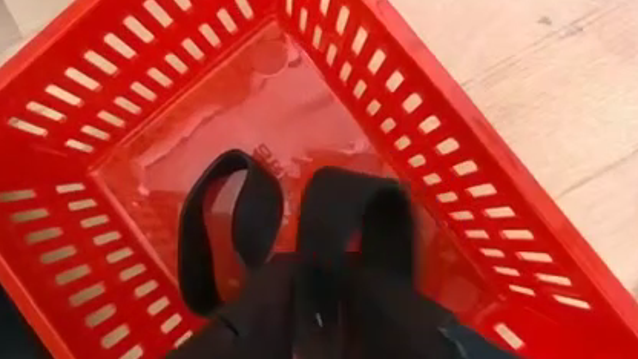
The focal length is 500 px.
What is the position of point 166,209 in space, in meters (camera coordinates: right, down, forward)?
(-0.054, 0.011, 0.170)

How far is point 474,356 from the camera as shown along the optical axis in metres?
0.065

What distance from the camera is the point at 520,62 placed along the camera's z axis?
0.170m

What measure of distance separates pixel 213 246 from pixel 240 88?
0.182 feet

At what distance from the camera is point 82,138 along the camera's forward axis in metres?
0.156

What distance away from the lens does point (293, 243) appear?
0.558 ft

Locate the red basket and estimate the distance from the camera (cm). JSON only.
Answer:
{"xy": [232, 138], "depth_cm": 17.0}

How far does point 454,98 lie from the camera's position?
0.113 metres

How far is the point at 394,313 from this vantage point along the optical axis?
0.076m

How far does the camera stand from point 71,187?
0.158 metres

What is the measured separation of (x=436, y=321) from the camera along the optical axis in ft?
0.247

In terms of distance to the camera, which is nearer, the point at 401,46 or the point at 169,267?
the point at 401,46

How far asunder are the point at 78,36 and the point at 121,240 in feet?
0.236

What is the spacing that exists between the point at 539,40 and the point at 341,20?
0.253 ft

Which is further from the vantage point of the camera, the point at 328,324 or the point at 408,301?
the point at 328,324

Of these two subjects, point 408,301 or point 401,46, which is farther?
point 401,46

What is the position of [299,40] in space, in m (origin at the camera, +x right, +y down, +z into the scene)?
(-0.007, -0.047, 0.168)

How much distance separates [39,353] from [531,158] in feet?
0.566
